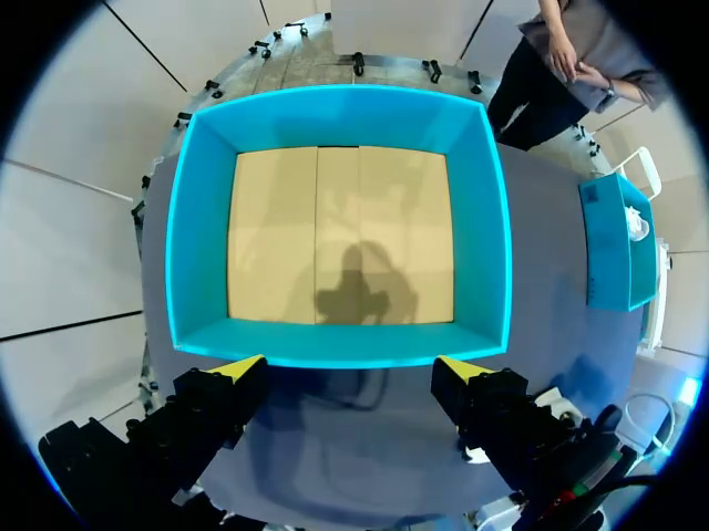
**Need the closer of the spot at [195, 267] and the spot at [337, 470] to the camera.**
The spot at [195, 267].

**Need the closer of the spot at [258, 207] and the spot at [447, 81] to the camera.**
The spot at [258, 207].

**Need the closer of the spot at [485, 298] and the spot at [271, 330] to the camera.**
The spot at [485, 298].

